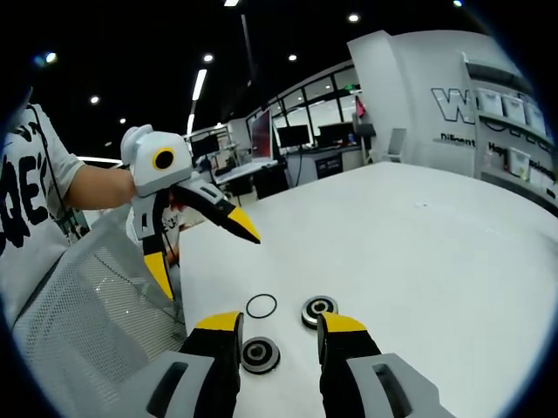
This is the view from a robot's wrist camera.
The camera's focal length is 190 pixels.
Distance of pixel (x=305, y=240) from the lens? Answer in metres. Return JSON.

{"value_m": 0.362}

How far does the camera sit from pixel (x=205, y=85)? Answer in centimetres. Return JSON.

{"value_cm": 253.6}

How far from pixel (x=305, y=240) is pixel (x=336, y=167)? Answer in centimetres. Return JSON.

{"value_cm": 192.8}

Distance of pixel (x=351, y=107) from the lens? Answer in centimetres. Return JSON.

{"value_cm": 265.3}

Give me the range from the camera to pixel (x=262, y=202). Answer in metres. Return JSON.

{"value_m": 0.635}

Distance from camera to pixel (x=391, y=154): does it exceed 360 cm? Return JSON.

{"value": false}

